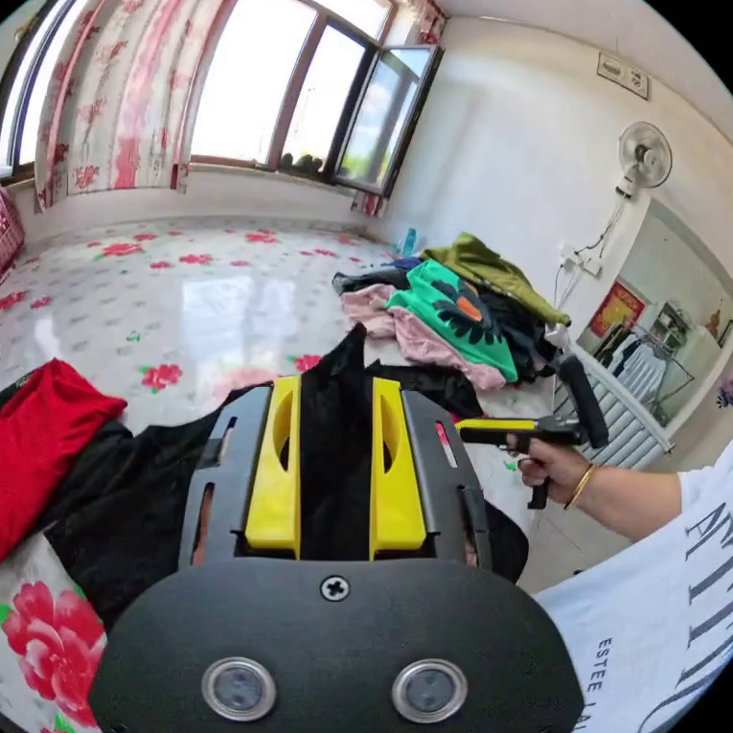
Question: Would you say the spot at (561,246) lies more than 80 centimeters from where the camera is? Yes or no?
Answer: Yes.

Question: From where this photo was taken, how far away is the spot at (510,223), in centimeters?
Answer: 183.2 centimeters.

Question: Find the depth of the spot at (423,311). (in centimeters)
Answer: 85.5 centimeters.

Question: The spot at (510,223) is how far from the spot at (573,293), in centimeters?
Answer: 73.5 centimeters.

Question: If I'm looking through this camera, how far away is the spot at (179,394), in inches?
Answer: 16.9 inches.

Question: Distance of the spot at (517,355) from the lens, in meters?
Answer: 0.903 meters.

